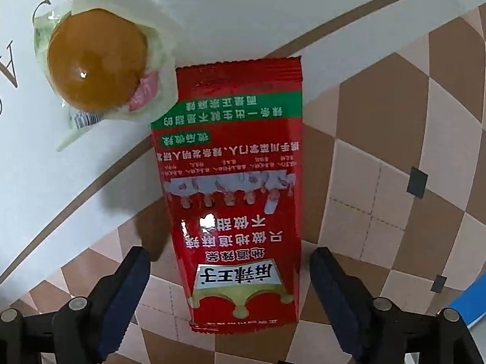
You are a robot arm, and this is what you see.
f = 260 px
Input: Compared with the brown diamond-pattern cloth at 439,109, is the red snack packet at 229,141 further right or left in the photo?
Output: left
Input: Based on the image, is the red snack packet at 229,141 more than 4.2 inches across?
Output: no
